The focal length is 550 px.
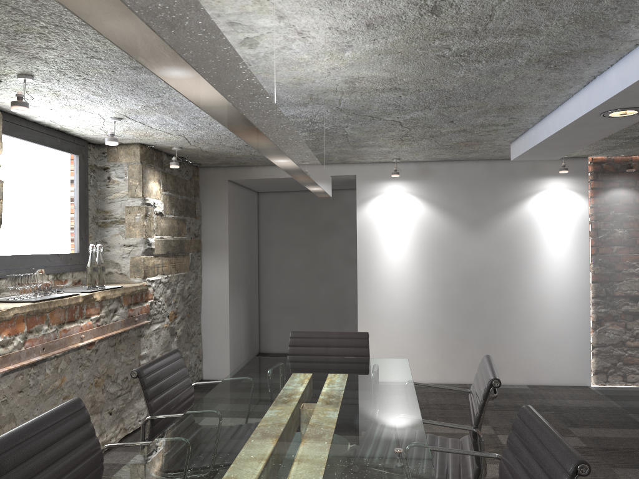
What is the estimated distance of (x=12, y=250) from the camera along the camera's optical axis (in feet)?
10.9

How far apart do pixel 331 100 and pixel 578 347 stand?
3.66 meters

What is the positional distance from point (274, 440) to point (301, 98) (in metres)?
1.84

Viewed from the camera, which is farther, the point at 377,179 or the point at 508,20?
the point at 377,179

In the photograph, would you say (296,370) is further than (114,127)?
No

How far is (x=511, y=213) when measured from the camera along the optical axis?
5.27 m

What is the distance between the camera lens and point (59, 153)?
12.5 feet

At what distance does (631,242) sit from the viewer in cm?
432

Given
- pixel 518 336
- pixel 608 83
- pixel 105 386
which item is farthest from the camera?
pixel 518 336

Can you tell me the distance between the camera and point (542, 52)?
7.55ft

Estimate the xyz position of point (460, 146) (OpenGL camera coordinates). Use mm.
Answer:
(1156, 767, -4547)

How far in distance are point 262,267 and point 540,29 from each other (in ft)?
17.1

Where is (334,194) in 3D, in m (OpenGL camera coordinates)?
(0.18, 0.56, -6.83)

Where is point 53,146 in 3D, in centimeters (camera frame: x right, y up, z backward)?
(-178, 62, -370)

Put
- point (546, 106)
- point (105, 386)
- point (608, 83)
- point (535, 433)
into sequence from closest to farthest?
1. point (535, 433)
2. point (608, 83)
3. point (546, 106)
4. point (105, 386)

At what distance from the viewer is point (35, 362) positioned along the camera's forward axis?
287 centimetres

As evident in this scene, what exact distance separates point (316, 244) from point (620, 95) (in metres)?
4.64

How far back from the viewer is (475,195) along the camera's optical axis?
17.4ft

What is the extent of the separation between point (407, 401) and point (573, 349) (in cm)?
357

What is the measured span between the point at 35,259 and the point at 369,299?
9.89 feet

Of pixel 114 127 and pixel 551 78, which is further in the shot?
pixel 114 127

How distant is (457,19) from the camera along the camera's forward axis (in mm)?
1959

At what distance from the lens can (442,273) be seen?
5.34 meters
